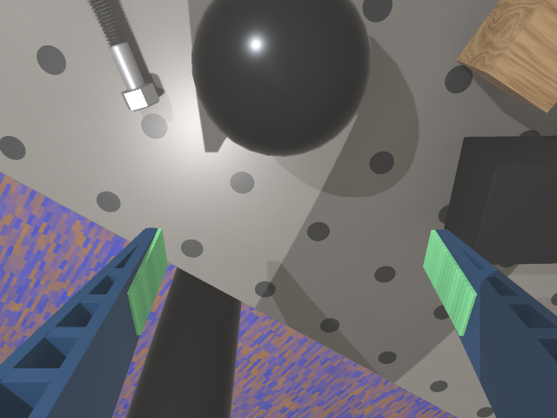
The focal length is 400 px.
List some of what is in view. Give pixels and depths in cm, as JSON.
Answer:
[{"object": "ball", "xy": [281, 71], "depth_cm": 11.3}, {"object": "cube", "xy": [518, 50], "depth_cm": 14.1}, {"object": "bolt", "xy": [124, 60], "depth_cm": 16.0}]

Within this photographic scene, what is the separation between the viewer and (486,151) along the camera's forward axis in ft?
0.557

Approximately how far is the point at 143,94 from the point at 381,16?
101mm

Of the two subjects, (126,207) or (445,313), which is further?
(445,313)

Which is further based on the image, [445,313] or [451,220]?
[445,313]

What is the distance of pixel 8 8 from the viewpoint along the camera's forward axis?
159 mm

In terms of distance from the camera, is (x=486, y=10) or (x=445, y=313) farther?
(x=445, y=313)

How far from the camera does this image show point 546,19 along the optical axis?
5.36 inches

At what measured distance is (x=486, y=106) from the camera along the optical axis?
18.0cm

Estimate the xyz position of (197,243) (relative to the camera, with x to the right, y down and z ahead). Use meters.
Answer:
(-0.043, 0.018, 0.214)

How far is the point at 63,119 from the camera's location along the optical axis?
0.593ft

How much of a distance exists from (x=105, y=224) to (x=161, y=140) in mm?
57

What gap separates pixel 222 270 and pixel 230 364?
206mm

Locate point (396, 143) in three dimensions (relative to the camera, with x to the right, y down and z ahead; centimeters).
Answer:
(5.5, -3.1, 18.8)

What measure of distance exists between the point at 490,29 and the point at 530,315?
0.370 ft

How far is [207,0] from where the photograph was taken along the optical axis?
0.520 ft

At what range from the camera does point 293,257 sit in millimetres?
219

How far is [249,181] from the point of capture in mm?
197
